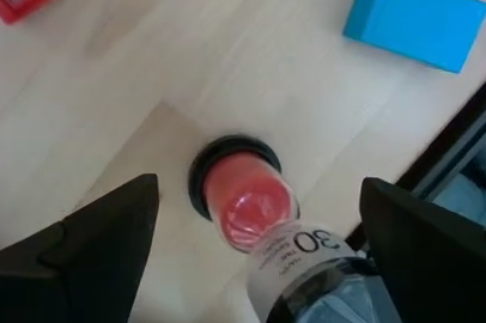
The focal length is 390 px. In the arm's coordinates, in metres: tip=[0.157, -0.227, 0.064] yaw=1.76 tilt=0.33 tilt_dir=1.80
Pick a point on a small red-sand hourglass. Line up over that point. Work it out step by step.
Small red-sand hourglass: pixel (247, 203)
Spot straight below the gripper: (190, 116)
Error right in the picture ≈ 0.012 m
Error up in the picture ≈ -0.027 m
Picture right, in the arm's axes = (cos(yaw), sin(yaw)) = (cos(1.76), sin(1.76)) = (-0.188, 0.982)
Picture up, in the arm's axes = (-sin(yaw), cos(yaw)) = (-0.982, -0.188)
Move = error right × picture right + error up × picture up = 0.012 × (-0.188, 0.982) + (-0.027) × (-0.982, -0.188) = (0.024, 0.017) m
New position = tip + move = (0.157, -0.227) + (0.024, 0.017) = (0.181, -0.210) m
Distance to move = √(0.024² + 0.017²) = 0.029 m
Lined up before the move (within 0.02 m)? 0.029 ≥ 0.02, so no
